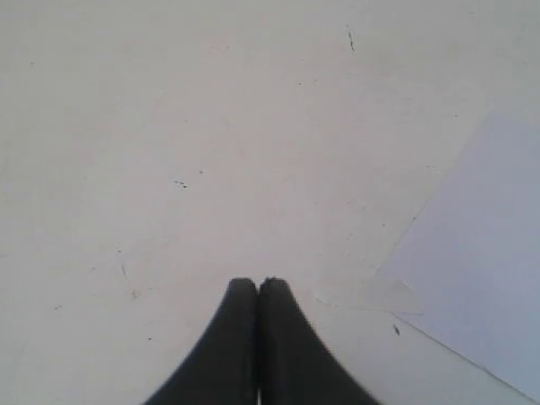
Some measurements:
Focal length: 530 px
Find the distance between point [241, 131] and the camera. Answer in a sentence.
The distance from the camera to point [241, 131] is 0.366 metres.
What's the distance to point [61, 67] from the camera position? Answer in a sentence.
The range from the camera to point [61, 67] is 0.398 metres.
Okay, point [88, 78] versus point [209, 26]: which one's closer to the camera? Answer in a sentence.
Between point [88, 78] and point [209, 26], the one closer to the camera is point [88, 78].
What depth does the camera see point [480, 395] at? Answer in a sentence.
The range from the camera to point [480, 395] is 0.251 metres.
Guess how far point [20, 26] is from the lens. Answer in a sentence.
In this image, the depth of point [20, 26] is roughly 0.432 metres.
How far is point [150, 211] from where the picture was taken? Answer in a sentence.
Relative to the camera, point [150, 211] sits at a depth of 0.307 metres.
